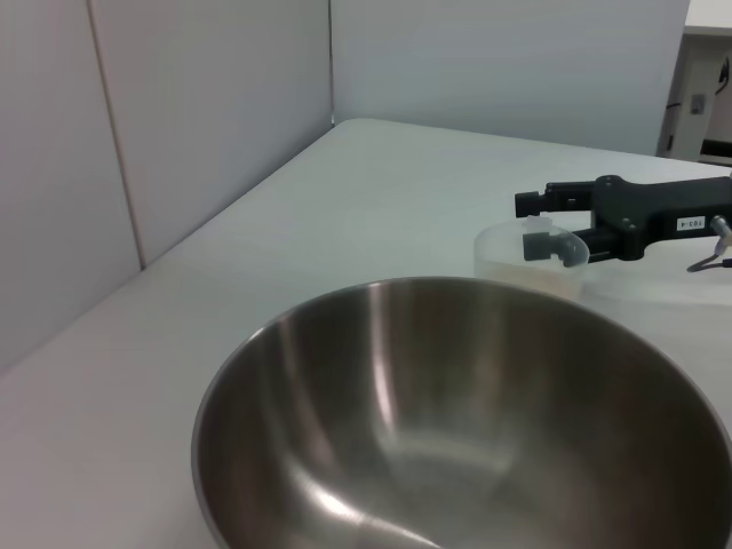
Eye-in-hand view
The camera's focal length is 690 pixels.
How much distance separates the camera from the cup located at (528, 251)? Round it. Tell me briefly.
Maybe 48 centimeters.

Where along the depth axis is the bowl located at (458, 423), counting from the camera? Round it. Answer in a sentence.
That's 40 centimeters.

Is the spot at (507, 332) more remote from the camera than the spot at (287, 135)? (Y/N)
N

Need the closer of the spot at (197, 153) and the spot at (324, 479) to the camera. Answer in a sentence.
That's the spot at (324, 479).

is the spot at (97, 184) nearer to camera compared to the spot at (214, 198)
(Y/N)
Y

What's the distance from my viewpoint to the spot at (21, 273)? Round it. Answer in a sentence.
I'd estimate 46 centimeters.

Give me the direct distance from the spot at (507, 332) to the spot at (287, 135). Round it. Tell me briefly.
Best guess: 44 centimeters.

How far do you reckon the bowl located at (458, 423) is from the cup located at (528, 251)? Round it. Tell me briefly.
About 14 centimeters apart.

